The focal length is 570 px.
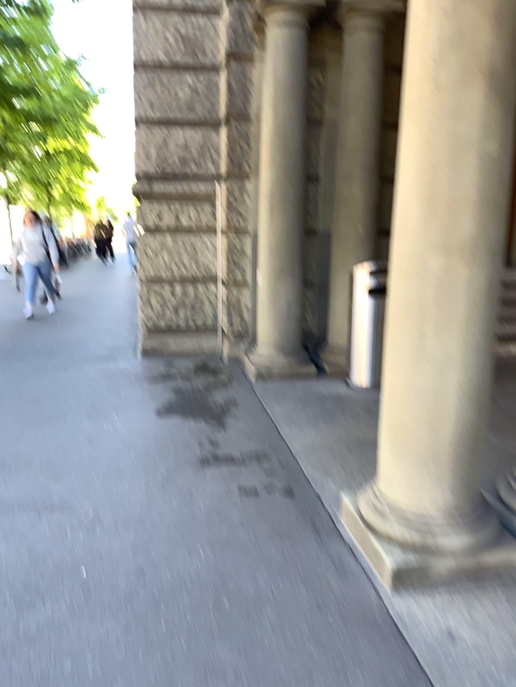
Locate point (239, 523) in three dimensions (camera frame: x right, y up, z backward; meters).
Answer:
(-0.09, -0.86, -2.70)

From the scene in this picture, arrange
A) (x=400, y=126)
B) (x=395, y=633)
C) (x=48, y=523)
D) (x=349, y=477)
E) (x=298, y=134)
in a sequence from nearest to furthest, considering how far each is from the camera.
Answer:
1. (x=395, y=633)
2. (x=400, y=126)
3. (x=48, y=523)
4. (x=349, y=477)
5. (x=298, y=134)

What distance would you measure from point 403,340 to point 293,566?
1026mm

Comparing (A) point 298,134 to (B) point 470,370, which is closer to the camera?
(B) point 470,370

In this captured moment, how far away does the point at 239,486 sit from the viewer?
3.10 m

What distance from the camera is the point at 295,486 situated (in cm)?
310

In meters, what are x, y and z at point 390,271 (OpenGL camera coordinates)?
(0.50, 0.27, -2.21)

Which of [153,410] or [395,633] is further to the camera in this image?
[153,410]

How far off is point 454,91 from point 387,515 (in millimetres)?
1616

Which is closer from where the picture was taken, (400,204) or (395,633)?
(395,633)

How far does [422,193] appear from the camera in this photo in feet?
6.82

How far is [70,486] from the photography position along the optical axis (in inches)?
122

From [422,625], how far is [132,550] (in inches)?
47.9

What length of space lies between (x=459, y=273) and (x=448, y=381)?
0.40 meters

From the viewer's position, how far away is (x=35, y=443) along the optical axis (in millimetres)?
3672

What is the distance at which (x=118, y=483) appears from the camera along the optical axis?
3.13 metres

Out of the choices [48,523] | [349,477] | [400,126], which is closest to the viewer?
[400,126]

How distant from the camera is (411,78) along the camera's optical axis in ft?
6.74

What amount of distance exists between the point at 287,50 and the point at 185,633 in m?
4.36

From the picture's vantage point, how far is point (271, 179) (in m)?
4.88

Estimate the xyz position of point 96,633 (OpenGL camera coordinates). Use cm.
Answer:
(-56, -101, -198)

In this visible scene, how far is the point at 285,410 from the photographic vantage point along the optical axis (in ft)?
14.3

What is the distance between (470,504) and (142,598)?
4.37ft
